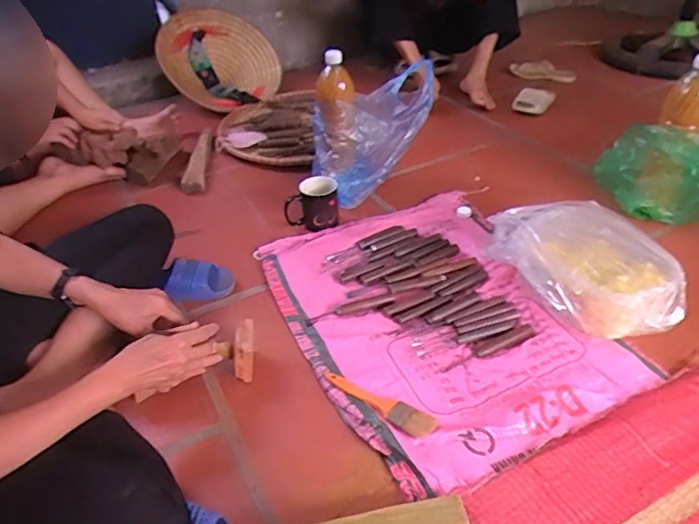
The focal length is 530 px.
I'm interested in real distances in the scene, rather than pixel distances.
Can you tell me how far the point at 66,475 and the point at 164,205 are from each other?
0.686 meters

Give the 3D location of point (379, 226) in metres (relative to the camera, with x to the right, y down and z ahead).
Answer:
(0.062, -0.074, 1.098)

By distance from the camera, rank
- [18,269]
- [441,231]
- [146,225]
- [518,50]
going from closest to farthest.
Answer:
[18,269], [146,225], [441,231], [518,50]

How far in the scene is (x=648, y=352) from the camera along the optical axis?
2.696 feet

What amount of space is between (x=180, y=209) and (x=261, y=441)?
0.599m

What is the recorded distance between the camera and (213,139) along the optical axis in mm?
1308

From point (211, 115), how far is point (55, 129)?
0.490 m

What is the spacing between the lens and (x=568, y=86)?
162.9 centimetres

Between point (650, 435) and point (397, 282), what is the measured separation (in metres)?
0.453

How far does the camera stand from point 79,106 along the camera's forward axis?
3.541 ft

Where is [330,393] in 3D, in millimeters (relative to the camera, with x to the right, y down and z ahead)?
(-29, 195, 783)

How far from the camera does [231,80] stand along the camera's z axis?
5.387 ft

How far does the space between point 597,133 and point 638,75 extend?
0.374 metres

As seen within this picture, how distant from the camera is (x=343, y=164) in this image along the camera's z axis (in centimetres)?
115.0

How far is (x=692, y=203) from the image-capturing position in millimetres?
1037

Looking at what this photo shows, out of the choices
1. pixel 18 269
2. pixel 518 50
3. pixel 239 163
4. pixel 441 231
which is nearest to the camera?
pixel 18 269

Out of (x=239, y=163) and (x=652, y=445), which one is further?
(x=239, y=163)

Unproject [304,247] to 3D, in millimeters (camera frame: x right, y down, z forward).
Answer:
(-89, -29, 1060)

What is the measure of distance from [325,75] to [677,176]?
0.701 m

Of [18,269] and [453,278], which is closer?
[18,269]

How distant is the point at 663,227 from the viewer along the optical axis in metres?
1.066

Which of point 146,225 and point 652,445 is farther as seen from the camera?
point 146,225

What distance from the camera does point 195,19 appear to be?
1343 mm
